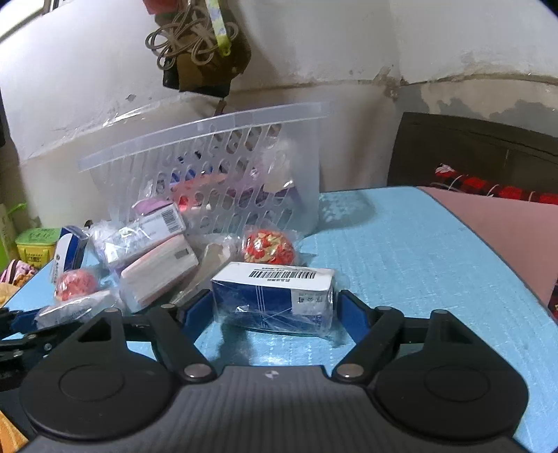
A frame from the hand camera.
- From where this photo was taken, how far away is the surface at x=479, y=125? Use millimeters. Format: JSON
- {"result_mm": 651}
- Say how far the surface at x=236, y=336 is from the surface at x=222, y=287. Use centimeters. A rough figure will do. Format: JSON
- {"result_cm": 4}
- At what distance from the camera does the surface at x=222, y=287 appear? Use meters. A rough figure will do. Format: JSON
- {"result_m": 0.13}
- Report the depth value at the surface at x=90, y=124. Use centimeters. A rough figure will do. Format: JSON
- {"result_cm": 75}
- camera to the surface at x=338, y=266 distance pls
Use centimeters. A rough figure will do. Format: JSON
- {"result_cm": 21}
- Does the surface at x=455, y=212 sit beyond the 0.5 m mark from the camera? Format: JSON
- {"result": true}
